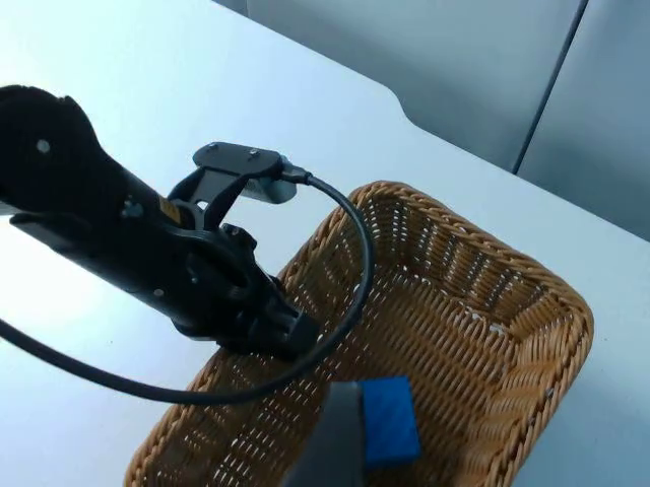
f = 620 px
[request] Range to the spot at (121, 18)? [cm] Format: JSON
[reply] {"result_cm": 67.3}
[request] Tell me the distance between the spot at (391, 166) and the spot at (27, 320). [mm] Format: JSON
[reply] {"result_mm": 335}
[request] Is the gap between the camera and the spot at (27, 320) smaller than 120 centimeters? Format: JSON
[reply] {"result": true}
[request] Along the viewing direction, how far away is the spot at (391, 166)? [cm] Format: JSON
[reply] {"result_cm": 57.2}
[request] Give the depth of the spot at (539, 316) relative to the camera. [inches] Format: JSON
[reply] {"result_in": 17.4}
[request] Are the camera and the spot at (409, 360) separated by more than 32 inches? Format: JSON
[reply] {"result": false}
